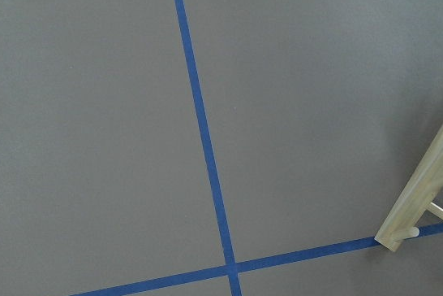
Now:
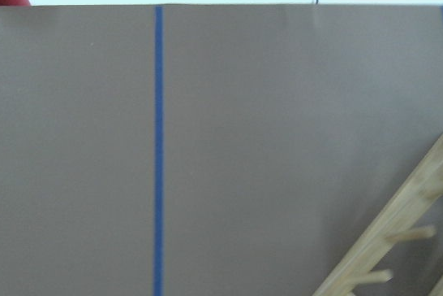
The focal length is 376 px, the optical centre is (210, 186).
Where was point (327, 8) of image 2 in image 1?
out of view
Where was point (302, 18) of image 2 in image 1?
out of view
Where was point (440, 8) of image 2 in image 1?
out of view
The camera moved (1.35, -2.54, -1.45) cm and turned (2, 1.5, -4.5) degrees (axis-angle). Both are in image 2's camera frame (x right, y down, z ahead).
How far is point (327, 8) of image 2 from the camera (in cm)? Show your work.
Same point in image 1: out of view, so can't triangulate
Estimated depth ≈ 48.1 cm
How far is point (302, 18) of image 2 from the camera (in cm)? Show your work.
Same point in image 1: out of view, so can't triangulate
Estimated depth ≈ 47.7 cm
